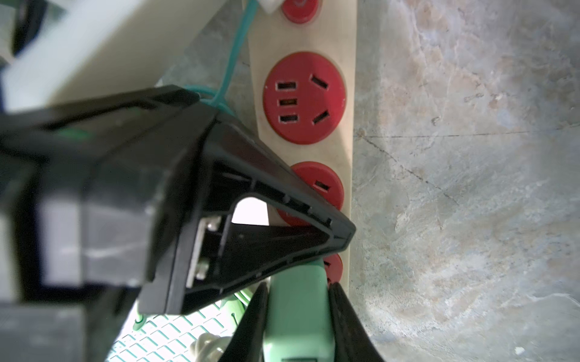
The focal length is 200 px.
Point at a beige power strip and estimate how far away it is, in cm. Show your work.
Pixel: (327, 35)
Edge pixels: (254, 106), (353, 108)
Apparent size = √((353 - 254)² + (108 - 106)²) = 99 px
Actual size ≈ 4.5 cm
Distance from the camera = focal length · actual size / apparent size = 200 · 4.5 / 99 = 9.1 cm
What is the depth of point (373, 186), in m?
0.14
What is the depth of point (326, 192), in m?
0.10
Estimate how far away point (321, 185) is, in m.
0.10
